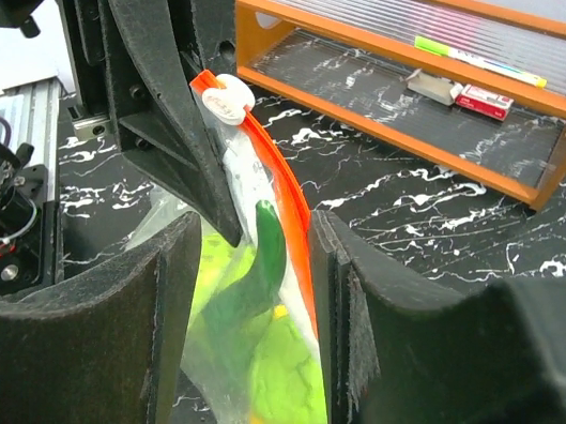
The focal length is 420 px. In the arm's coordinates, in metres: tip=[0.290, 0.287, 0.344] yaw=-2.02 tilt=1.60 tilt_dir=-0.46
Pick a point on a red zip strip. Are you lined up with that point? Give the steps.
Red zip strip: at (288, 199)
Going straight down, the gripper lands at: (262, 257)
Gap right in the picture ≈ 0.012 m
Gap up in the picture ≈ 0.012 m
Picture right, in the arm's axes = (cos(yaw), sin(yaw)) = (cos(-2.02), sin(-2.02)) = (-0.434, -0.901)
Picture up, in the arm's axes = (-sin(yaw), cos(yaw)) = (0.901, -0.434)
Move = gap right × picture right + gap up × picture up = 0.012 × (-0.434, -0.901) + 0.012 × (0.901, -0.434) = (0.006, -0.016) m
New position = tip + move = (0.290, 0.287) + (0.006, -0.016) = (0.296, 0.271) m
Length of the move = √(0.006² + (-0.016)²) = 0.017 m
Lined up (within 0.02 m)? 0.017 < 0.02, so yes
